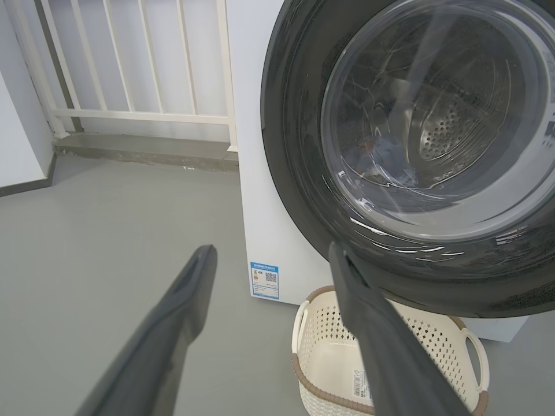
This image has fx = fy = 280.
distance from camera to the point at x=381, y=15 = 340 mm.
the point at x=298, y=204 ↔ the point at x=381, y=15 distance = 290 mm.
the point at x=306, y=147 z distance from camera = 441 mm.
